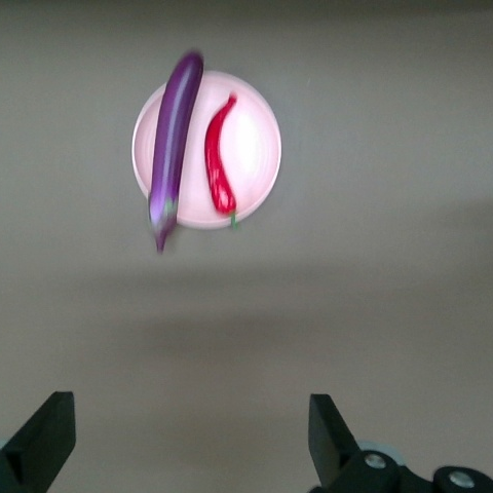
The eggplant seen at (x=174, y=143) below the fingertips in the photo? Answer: no
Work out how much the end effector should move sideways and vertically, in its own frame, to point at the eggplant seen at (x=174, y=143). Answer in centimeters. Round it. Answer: left: 5 centimeters, then up: 17 centimeters
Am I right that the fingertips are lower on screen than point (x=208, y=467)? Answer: no
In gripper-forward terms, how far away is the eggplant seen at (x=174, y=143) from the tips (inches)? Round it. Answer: 14 inches
